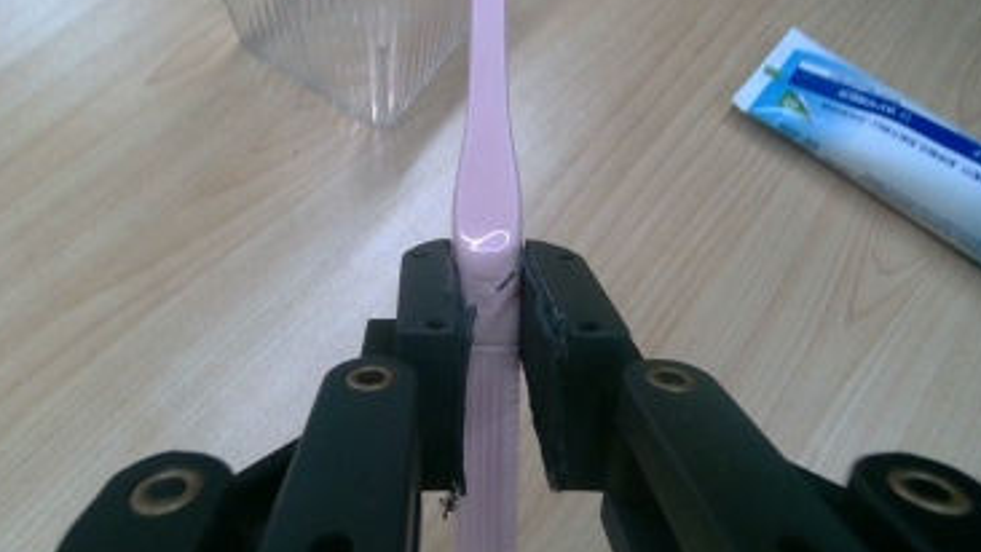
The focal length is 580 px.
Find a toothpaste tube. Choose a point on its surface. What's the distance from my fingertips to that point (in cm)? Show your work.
Where the fingertips would meet: at (502, 310), depth: about 11.2 cm
Toothpaste tube: at (920, 164), depth: about 23.9 cm
Ahead = object depth - fingertip depth = 23.9 - 11.2 = 12.7 cm
Right of the fingertips: about 18.5 cm
Down from the fingertips: about -5.8 cm
Distance = sqrt(ahead^2 + right^2 + down^2) = sqrt(12.7^2 + 18.5^2 + (-5.8)^2) = 23.2 cm
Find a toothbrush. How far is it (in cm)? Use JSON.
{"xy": [486, 191], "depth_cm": 9.9}
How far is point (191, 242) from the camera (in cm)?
22.6
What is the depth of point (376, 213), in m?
0.237
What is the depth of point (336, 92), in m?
0.238
